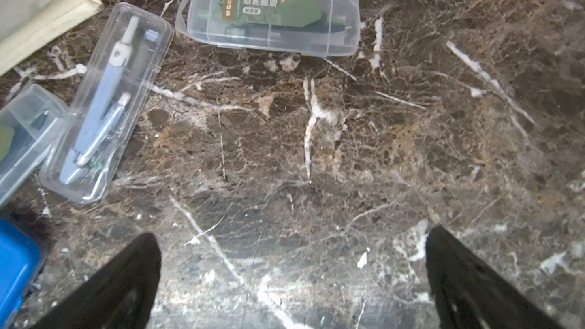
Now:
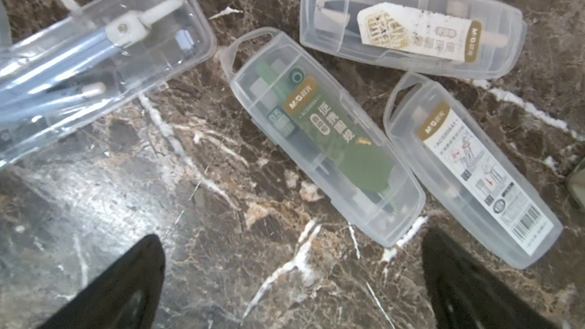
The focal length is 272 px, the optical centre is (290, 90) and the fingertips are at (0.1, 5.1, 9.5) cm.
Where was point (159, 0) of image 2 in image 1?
[126, 24]
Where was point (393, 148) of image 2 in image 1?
out of view
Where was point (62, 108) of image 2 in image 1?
[115, 120]
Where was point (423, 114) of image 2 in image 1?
out of view
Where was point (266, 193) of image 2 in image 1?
[263, 86]
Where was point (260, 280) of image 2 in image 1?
[301, 144]
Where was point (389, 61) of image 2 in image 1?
out of view
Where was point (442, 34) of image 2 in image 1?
out of view
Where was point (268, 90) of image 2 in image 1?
[210, 18]
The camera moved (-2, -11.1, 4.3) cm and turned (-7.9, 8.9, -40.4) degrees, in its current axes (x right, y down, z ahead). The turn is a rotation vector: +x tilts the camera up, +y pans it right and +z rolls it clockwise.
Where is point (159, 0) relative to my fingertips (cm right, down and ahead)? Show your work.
Match in image 1: (126, 24)
Lens distortion: small
With the camera's turn undone = (126, 24) rotated by (7.9, -8.9, 40.4) degrees = (165, -148)
Shift in y = -148 − 0 = -148 px
Pixels from centre = -148 − 90 = -238 px
Depth = (focal length × move down − pixels from centre × move ahead) ÷ shift = (272 × (-11.1) − (-238) × 4.3) ÷ (-148) = (-3019.2 − (-1023.4)) ÷ (-148) = -1995.8 ÷ (-148) = 13.5 cm
Right of the camera ≈ -6.5 cm
Down from the camera ≈ -4.2 cm
Offset = (right, down, depth) − fingertips = (-6.5, -4.2, 13.5) − (0.1, 5.1, 9.5) = (-6.6, -9.3, 4.0) cm
Between the fingers? no
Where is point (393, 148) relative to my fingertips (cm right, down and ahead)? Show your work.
Match in image 1: out of view, so can't triangulate
Estimated depth ≈ 15.5 cm
Right of the camera ≈ 5.9 cm
Down from the camera ≈ 3.1 cm
Offset = (right, down, depth) − fingertips = (5.9, 3.1, 15.5) − (0.1, 5.1, 9.5) = (5.8, -2.0, 6.0) cm
Between the fingers? no
